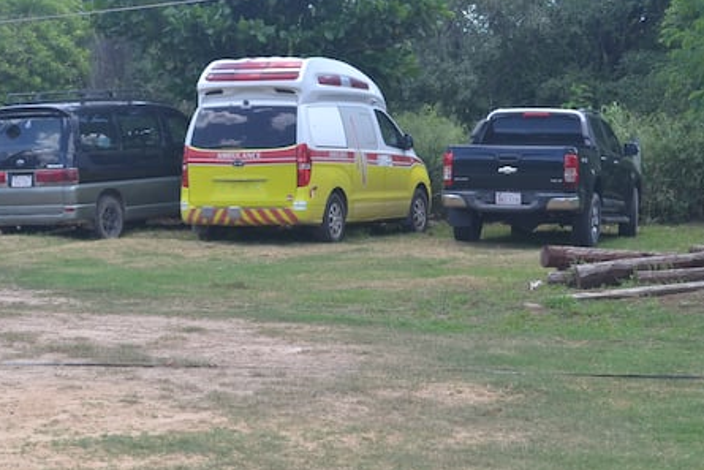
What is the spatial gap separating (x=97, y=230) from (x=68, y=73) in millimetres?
10128

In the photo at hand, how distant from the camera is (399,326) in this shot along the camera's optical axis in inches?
542

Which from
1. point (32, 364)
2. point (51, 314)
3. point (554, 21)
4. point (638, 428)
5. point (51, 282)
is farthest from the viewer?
point (554, 21)

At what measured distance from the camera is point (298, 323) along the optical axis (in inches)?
542

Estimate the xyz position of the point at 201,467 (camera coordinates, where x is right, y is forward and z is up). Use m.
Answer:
(-0.74, 7.57, -1.14)

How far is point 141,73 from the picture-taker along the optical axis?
42.3 metres

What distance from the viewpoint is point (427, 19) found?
93.2 feet

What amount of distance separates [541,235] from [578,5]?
16.7m

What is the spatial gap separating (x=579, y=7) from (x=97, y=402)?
31.9 metres

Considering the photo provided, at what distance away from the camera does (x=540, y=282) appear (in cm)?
1656

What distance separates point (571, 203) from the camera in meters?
21.3

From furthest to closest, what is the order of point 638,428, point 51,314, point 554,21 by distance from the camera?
point 554,21 → point 51,314 → point 638,428

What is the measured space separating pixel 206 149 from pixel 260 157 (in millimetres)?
834

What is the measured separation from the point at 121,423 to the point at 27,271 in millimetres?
10017

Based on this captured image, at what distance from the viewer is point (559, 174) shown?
21.3m

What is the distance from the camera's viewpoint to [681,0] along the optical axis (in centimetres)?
2609

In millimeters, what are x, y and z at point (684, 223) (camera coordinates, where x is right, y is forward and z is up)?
(5785, 27207, 193)

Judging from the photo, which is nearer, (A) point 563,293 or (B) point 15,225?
(A) point 563,293

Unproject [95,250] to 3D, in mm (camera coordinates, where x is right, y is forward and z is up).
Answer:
(-3508, 21165, -216)

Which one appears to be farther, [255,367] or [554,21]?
[554,21]

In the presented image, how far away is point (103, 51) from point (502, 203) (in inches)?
1053

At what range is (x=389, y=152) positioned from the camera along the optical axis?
2472 centimetres

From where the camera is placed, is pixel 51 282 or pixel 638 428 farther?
pixel 51 282
